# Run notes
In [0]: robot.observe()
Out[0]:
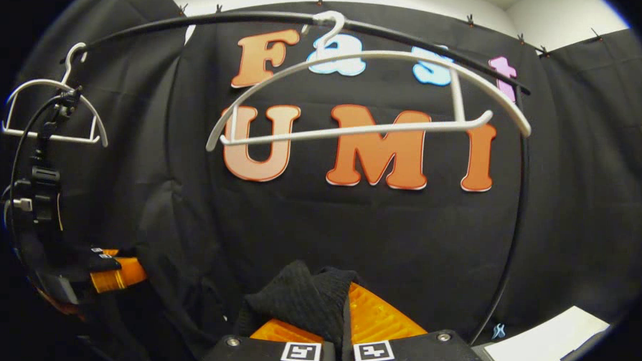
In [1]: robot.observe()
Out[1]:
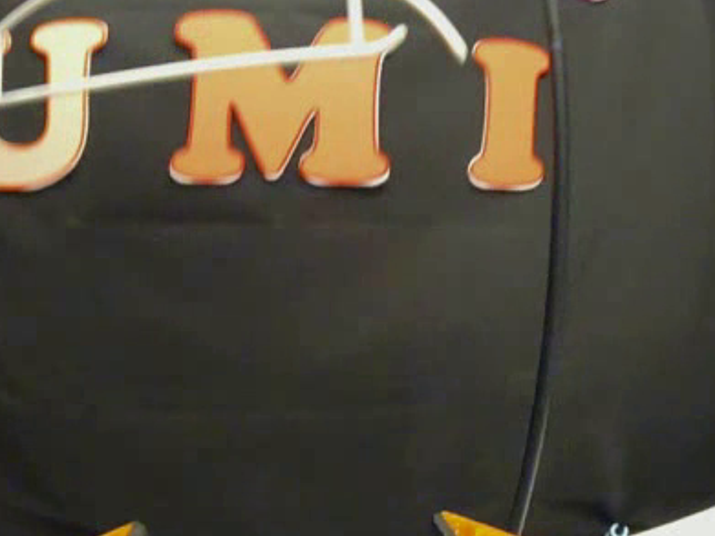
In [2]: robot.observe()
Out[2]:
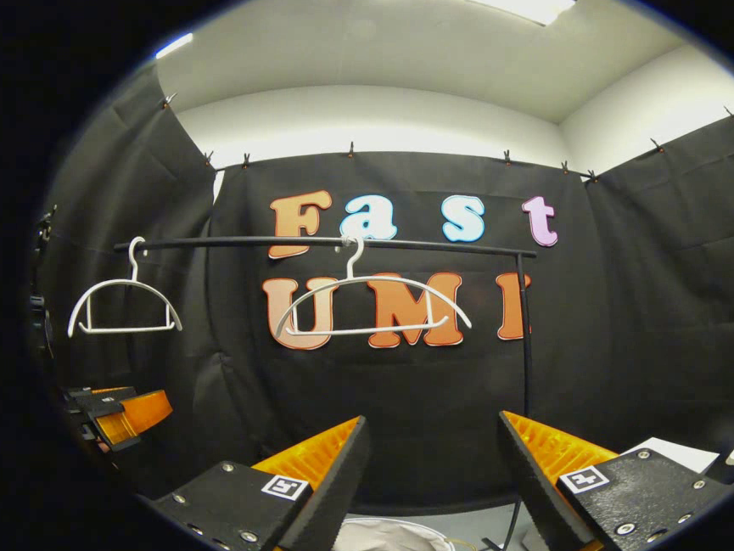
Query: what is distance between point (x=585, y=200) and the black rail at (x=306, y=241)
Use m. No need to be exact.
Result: 1.51 m
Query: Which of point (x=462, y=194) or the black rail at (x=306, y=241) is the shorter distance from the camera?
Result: the black rail at (x=306, y=241)
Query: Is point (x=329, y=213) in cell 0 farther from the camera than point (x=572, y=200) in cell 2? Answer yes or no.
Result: no
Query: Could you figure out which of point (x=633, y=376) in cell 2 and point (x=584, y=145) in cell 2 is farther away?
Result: point (x=584, y=145) in cell 2
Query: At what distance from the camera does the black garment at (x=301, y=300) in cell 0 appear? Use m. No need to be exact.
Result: 0.10 m
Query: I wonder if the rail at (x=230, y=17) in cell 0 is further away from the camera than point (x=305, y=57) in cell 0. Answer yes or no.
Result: no
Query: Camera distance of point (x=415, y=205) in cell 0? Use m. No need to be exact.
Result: 0.85 m
